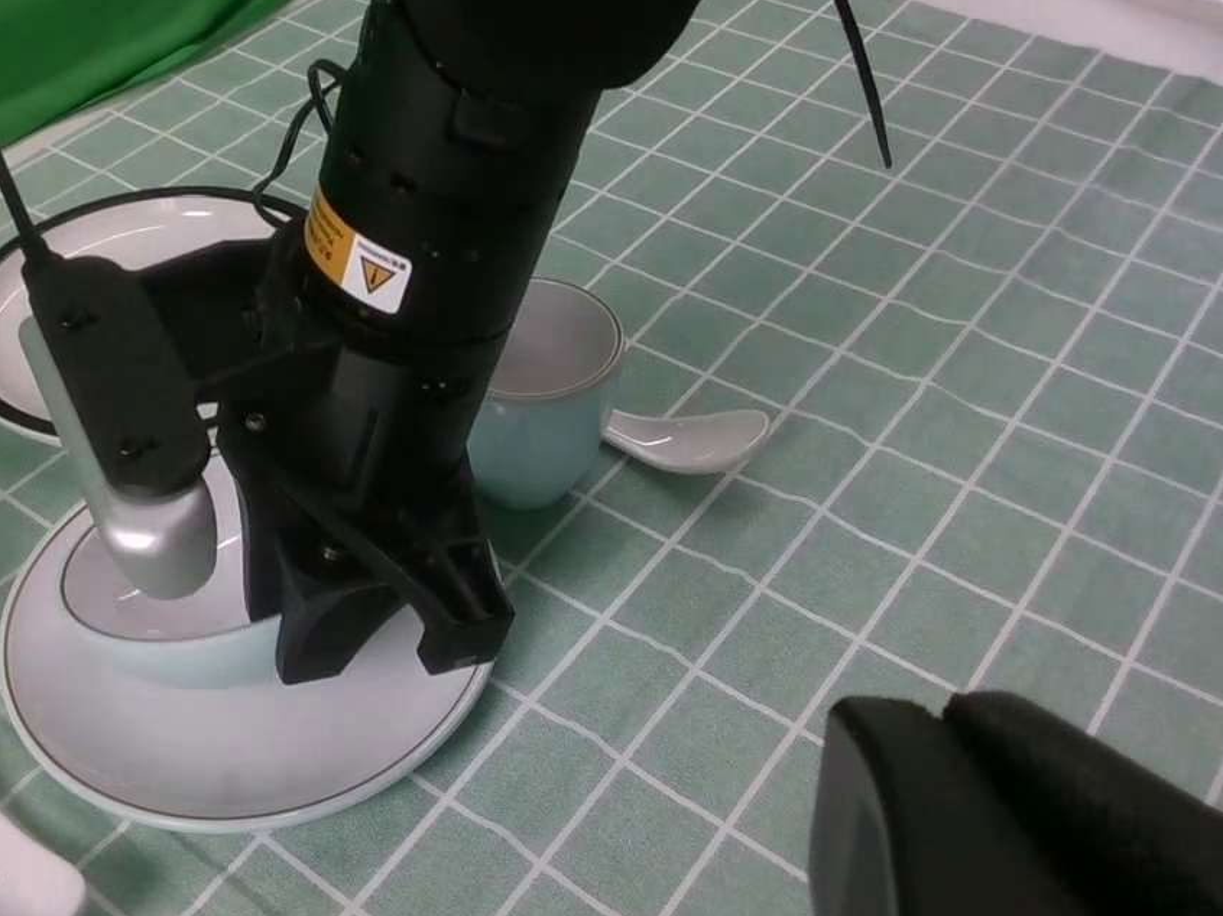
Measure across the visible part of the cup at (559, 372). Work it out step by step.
True size ≈ 9.1 cm
Endpoints: (508, 509), (590, 293)
Size in pixels = sqrt((590 - 508)^2 + (509 - 293)^2) = 231 px
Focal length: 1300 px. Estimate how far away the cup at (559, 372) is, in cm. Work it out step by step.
Depth = focal length * true size / size in pixels = 1300 * 9.1 / 231 = 51.2 cm
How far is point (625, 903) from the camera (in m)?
0.410
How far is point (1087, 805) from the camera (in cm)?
8.9
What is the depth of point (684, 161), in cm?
70.8
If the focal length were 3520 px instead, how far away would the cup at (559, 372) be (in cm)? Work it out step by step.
Depth = focal length * true size / size in pixels = 3520 * 9.1 / 231 = 138.7 cm
